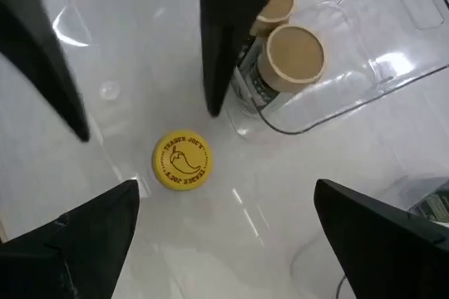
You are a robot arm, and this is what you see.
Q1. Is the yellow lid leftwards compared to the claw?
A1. Yes.

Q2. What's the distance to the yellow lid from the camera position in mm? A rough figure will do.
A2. 215 millimeters.

